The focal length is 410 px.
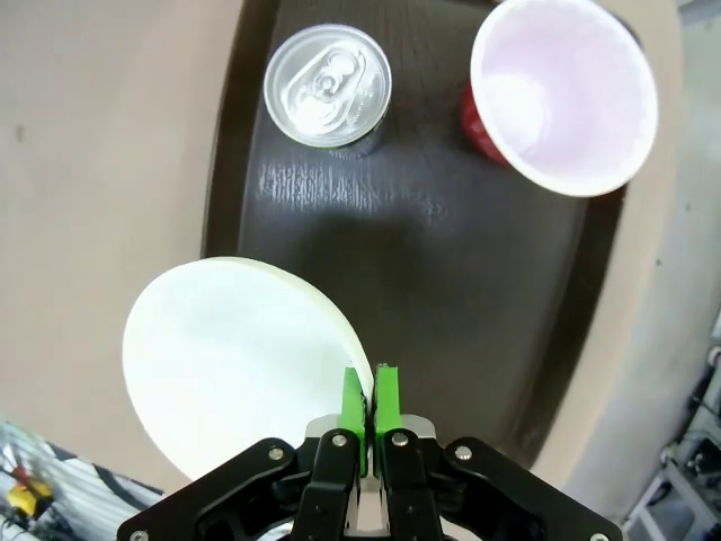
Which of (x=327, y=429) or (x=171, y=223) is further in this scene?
(x=171, y=223)

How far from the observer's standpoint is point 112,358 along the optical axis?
0.324 metres

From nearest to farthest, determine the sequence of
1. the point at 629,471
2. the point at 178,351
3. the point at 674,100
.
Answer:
the point at 178,351
the point at 674,100
the point at 629,471

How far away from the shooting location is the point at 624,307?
0.294 metres

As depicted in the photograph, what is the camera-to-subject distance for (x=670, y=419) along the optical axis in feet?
4.594

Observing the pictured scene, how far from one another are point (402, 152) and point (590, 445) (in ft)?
5.497

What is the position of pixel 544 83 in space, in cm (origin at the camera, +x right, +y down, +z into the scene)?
(11.5, -12.5, 22.5)

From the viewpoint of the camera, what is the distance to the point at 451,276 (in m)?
0.290

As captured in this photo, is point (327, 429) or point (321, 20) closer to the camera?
point (327, 429)

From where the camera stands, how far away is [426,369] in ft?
1.016

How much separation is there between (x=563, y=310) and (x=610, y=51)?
194 millimetres

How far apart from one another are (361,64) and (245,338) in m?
0.122

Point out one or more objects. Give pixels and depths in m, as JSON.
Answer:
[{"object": "Pepsi can", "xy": [328, 85], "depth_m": 0.149}, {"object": "red cup", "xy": [560, 91], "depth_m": 0.209}]

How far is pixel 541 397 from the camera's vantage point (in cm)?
30.8

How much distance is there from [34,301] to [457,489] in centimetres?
41.7

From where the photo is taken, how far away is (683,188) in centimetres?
113.4

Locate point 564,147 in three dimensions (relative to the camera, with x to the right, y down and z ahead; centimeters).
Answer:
(11.9, -7.9, 21.6)

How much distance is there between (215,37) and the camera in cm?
25.0
